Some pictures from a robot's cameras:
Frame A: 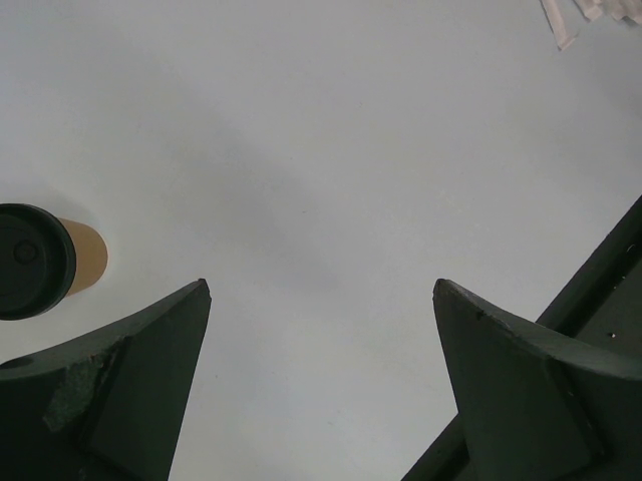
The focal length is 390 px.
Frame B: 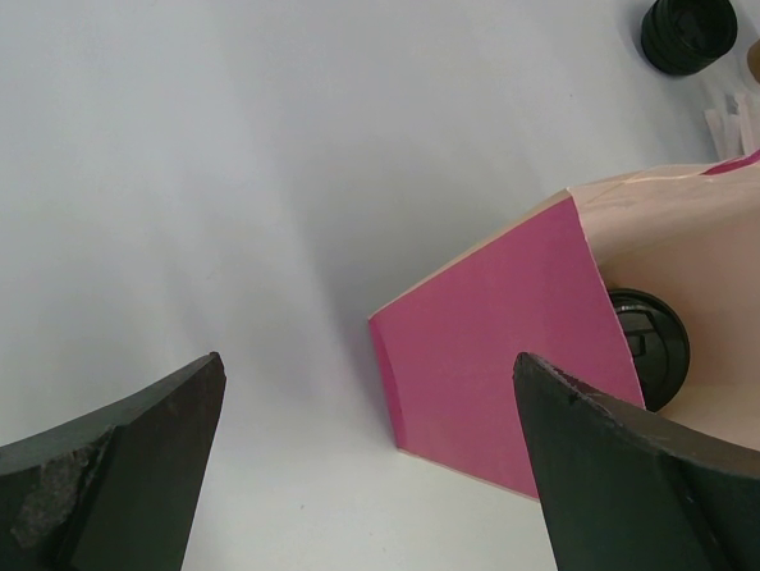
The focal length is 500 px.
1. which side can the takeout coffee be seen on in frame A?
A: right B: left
B
